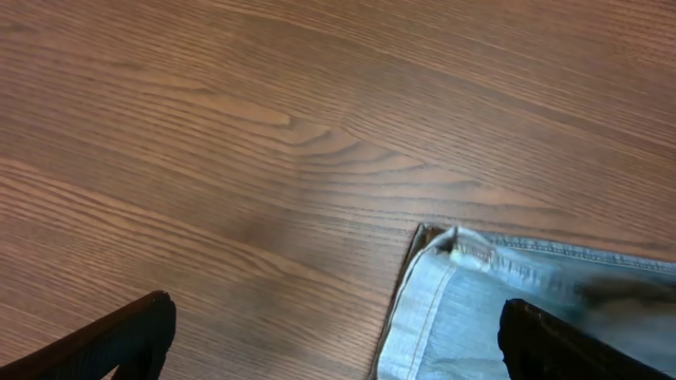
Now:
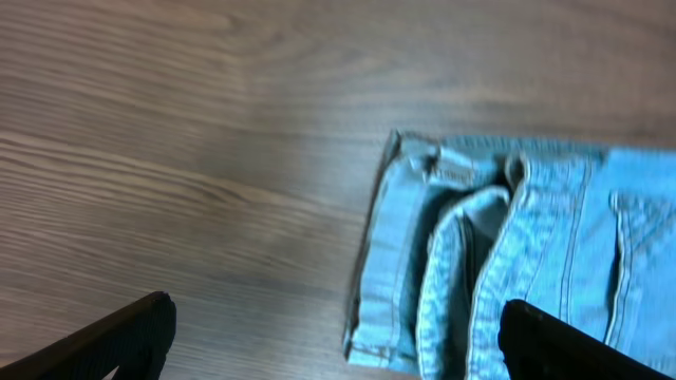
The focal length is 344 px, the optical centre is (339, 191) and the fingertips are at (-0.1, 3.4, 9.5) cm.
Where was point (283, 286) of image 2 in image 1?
[306, 357]
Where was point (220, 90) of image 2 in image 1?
[273, 174]
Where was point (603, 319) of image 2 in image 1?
out of view
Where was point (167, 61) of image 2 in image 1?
[233, 147]
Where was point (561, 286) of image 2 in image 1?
out of view
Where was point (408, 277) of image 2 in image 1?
[424, 361]
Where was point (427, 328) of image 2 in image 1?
out of view
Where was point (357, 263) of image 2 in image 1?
[378, 342]
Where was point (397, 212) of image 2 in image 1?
[420, 297]
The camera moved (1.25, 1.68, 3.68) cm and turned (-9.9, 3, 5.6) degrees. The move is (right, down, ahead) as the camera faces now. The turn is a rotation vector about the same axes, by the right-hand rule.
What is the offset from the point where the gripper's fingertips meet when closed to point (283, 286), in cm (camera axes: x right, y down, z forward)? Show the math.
In image 1: (306, 357)
Lens distortion: small
With the camera's turn undone = (306, 357) rotated by (9.9, -3, -5.6) degrees = (303, 292)
Disparity in x = 303 - 283 = 20 px
Pixels from centre = 303 - 339 = -36 px
Depth = (focal length * move right - pixels from centre * move ahead) / disparity = (344 * 1.25 - (-36) * 3.68) / 20 = (430 - (-132.48)) / 20 = 562.48 / 20 = 28.1 cm
Right of the camera = (x - centre x) * depth / focal length = (283 - 339) * 28.1 / 344 = -4.6 cm
Down from the camera = (y - centre y) * depth / focal length = (286 - 191) * 28.1 / 344 = 7.8 cm
Offset = (right, down, depth) - fingertips = (-4.6, 7.8, 28.1) - (-0.1, 3.4, 9.5) = (-4.5, 4.4, 18.6) cm
Would the fingertips close on that exact spot? no
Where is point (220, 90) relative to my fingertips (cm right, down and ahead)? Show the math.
In image 1: (273, 174)
Lens distortion: small
With the camera's turn undone = (273, 174) rotated by (9.9, -3, -5.6) degrees = (248, 121)
Disparity in y = 121 - 90 = 31 px
Pixels from centre = 121 - 191 = -70 px
Depth = (focal length * move down - pixels from centre * move ahead) / disparity = (344 * 1.68 - (-70) * 3.68) / 31 = (577.92 - (-257.6)) / 31 = 835.52 / 31 = 27.0 cm
Right of the camera = (x - centre x) * depth / focal length = (220 - 339) * 27.0 / 344 = -9.3 cm
Down from the camera = (y - centre y) * depth / focal length = (90 - 191) * 27.0 / 344 = -7.9 cm
Offset = (right, down, depth) - fingertips = (-9.3, -7.9, 27.0) - (-0.1, 3.4, 9.5) = (-9.2, -11.3, 17.5) cm
Would the fingertips close on that exact spot? no
